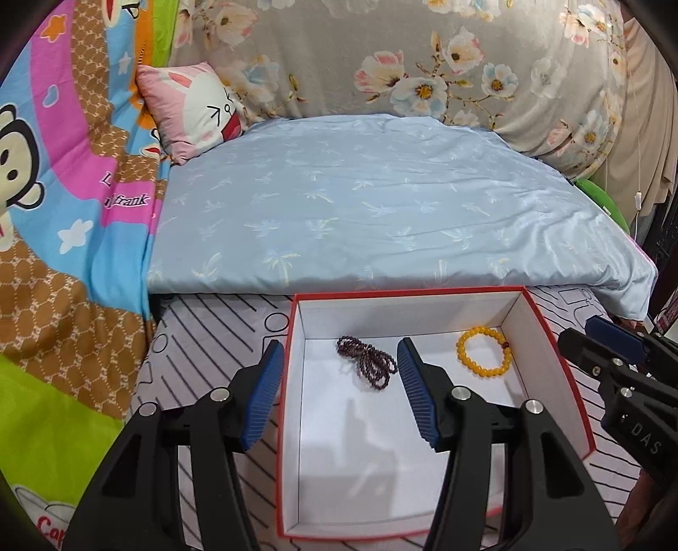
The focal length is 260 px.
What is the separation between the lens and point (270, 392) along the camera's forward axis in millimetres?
91

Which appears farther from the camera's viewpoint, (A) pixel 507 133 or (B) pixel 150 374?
(A) pixel 507 133

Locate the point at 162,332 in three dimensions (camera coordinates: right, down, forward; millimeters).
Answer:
(-206, 67, 249)

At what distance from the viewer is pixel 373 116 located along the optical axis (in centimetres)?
82.8

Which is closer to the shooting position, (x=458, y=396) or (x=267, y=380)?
(x=458, y=396)

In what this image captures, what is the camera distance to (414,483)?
0.148m

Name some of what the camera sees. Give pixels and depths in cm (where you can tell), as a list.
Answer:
- floral blanket (423, 63): 66.1 cm
- folded light blue quilt (381, 203): 38.7 cm
- pink cartoon pillow (195, 106): 54.3 cm
- colourful monkey-print blanket (63, 211)
- yellow bead bracelet (483, 350)
- dark purple bead string (367, 360)

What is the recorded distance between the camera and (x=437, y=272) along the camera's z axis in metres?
0.277

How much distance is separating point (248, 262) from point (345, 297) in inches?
5.13

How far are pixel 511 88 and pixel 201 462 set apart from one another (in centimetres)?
122.9

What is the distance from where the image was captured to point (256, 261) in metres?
0.285

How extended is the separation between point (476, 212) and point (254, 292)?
0.362 m

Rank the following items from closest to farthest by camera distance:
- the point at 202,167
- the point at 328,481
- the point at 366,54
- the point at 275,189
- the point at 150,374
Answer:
the point at 328,481
the point at 150,374
the point at 275,189
the point at 202,167
the point at 366,54

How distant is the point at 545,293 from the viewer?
0.291 metres

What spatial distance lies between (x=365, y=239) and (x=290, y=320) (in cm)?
16.0

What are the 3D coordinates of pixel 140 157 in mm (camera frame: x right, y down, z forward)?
(-441, -260, 408)

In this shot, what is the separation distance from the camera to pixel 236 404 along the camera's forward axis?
0.236 feet

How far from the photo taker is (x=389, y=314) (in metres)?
0.232
